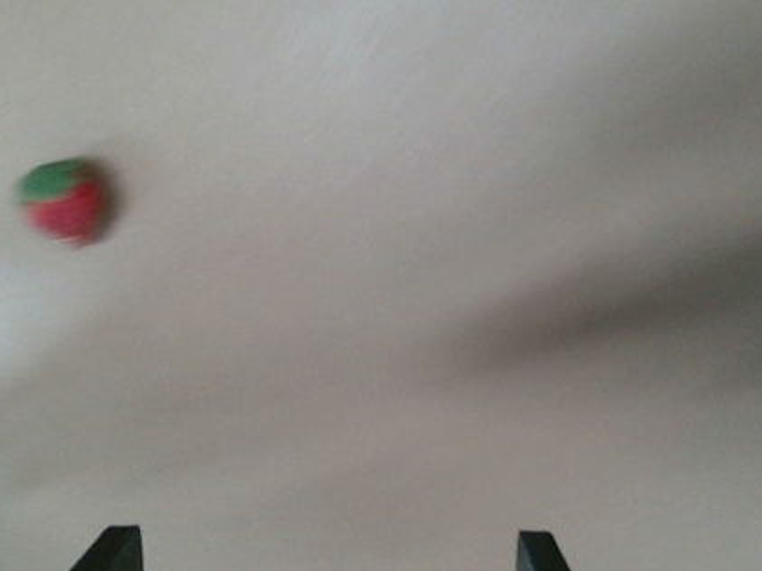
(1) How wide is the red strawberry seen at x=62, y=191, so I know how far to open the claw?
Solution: roughly 3.3 centimetres
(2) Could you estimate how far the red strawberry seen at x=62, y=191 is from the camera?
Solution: roughly 28.1 centimetres
